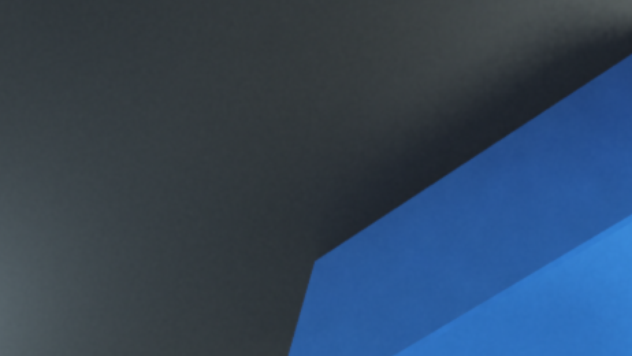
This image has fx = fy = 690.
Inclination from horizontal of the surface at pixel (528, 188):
90°
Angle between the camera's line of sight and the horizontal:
76°
